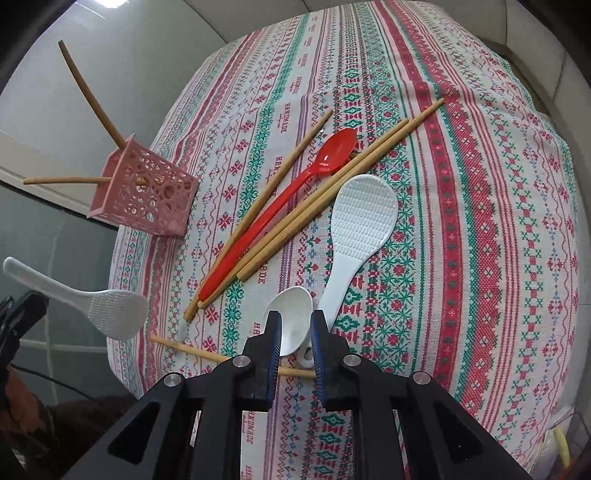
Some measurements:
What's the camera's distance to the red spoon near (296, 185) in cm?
16.5
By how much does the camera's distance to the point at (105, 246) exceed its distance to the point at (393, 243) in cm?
21.4
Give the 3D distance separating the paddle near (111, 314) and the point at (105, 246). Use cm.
34.8
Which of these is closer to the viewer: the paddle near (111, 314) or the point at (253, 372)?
point at (253, 372)
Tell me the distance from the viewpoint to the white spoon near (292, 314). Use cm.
15.5
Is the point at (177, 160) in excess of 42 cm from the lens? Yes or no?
No.
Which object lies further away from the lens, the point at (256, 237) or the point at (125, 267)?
point at (125, 267)
